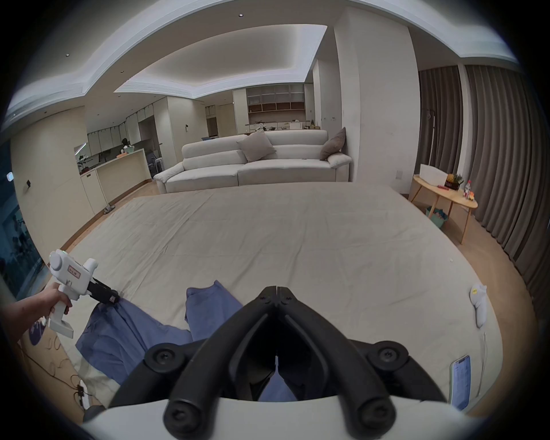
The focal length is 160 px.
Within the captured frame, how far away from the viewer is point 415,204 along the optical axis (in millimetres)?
1576

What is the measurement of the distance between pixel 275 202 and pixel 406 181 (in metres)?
1.814

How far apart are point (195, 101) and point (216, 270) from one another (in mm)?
6720

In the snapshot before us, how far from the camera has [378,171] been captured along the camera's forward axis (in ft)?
4.958

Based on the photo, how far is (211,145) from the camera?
7.363ft

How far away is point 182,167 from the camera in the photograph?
2.336 m

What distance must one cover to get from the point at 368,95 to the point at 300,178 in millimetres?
1184

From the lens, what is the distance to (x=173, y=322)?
266mm

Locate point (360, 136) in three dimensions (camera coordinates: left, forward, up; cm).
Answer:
(-85.2, 134.2, 83.6)

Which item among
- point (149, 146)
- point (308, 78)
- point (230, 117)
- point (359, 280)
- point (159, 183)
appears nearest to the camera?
point (359, 280)

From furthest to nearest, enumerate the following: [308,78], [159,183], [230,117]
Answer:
[230,117] > [308,78] > [159,183]

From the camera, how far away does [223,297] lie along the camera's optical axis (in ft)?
1.062

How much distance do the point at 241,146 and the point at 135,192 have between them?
10.217 feet

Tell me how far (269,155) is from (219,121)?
5299mm

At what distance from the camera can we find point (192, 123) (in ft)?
15.360

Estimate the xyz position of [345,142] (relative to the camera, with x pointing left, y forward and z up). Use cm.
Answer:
(-88.6, 178.4, 97.3)

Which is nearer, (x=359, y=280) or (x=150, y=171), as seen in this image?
(x=359, y=280)

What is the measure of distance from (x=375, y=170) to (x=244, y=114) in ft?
16.290

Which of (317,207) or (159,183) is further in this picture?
(159,183)

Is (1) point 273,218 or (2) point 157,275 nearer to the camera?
(2) point 157,275

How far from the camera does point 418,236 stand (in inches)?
16.85

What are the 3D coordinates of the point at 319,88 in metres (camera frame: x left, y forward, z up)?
(-0.943, 2.599, 2.738)

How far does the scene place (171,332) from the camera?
24.2cm
